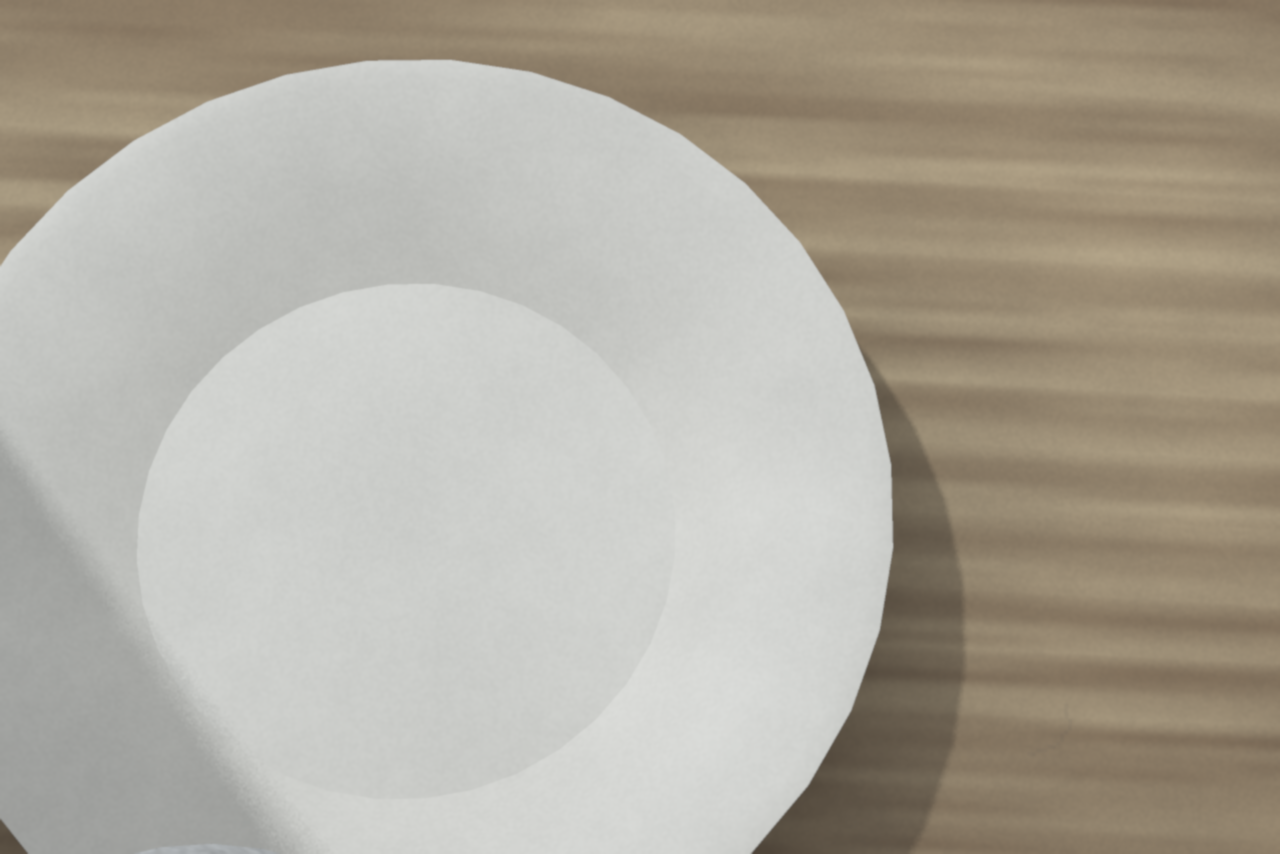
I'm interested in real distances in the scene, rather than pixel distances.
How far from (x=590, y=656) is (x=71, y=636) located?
75 millimetres

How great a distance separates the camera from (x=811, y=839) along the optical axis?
52.4 cm

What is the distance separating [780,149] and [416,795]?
0.378 ft

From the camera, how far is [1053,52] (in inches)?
22.16

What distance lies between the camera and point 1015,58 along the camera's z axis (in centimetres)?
56.3

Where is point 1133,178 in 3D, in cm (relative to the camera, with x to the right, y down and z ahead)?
(7.5, -3.8, 55.6)

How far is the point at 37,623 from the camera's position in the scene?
0.526 meters

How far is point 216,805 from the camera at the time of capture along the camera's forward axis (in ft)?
1.701

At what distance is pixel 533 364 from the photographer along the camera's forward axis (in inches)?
21.43

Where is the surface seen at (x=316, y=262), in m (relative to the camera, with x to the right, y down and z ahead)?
(-0.049, -0.025, 0.548)

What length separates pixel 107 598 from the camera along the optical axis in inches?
20.94

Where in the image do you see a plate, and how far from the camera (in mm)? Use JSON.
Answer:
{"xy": [426, 484], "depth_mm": 539}

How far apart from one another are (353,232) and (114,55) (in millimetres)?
52

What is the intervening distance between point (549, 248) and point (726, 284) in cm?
2.8

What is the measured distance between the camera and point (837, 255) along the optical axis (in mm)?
553
